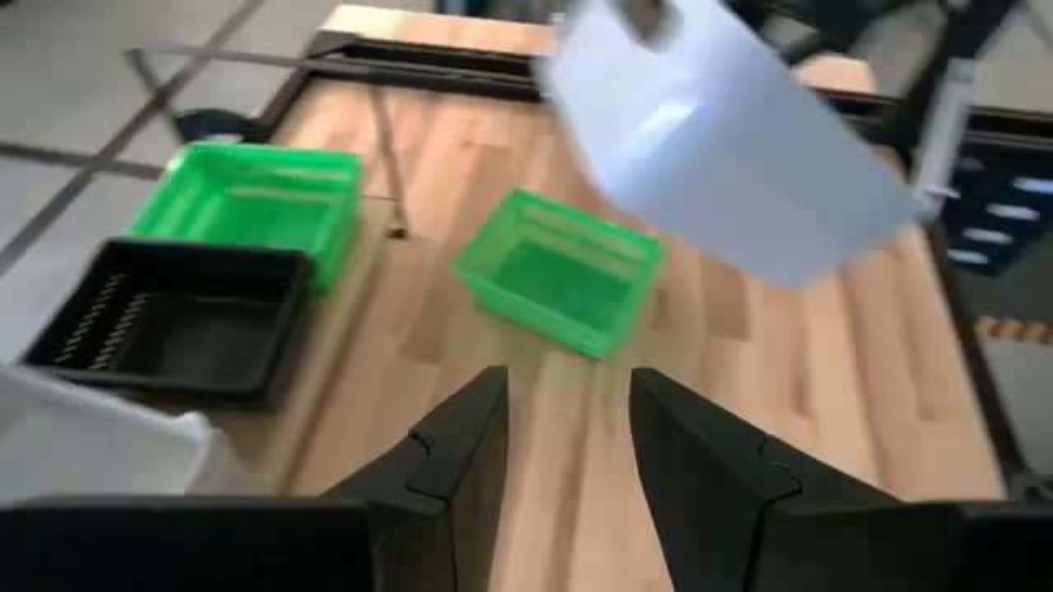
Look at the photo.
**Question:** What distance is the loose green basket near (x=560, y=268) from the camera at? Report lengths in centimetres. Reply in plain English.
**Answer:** It's roughly 51.4 centimetres from the lens.

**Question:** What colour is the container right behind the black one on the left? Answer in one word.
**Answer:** Green

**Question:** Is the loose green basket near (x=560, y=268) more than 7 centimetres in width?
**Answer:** yes

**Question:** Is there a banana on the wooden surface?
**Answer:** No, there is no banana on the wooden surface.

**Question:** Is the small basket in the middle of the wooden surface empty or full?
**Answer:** The small basket in the middle is empty.

